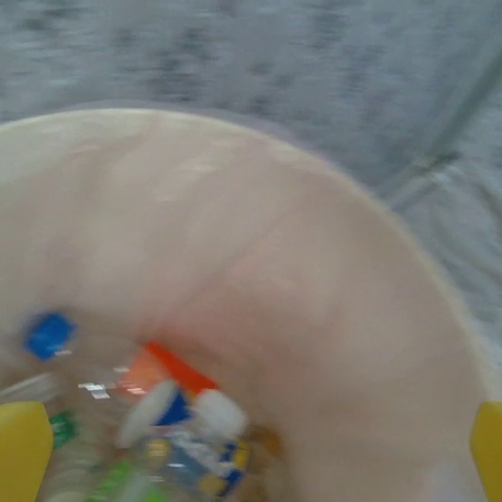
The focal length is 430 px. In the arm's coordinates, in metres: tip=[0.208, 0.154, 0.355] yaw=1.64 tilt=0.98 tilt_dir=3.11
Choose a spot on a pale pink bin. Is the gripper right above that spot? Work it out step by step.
Pale pink bin: pixel (336, 286)
Going straight down, the gripper lands at: (209, 485)
Offset right in the image ≈ 0.057 m
Offset up in the image ≈ 0.089 m
Image right, in the arm's axes = (cos(yaw), sin(yaw)) = (cos(1.64), sin(1.64)) = (-0.069, 0.998)
Image up, in the arm's axes = (-sin(yaw), cos(yaw)) = (-0.998, -0.069)
Move = offset right * image right + offset up * image up = 0.057 * (-0.069, 0.998) + 0.089 * (-0.998, -0.069) = (-0.093, 0.051) m
Target = tip + move = (0.208, 0.154) + (-0.093, 0.051) = (0.115, 0.205) m
Length of the move = sqrt((-0.093)^2 + 0.051^2) = 0.106 m
Lined up (within 0.02 m)? 0.106 >= 0.02, so no
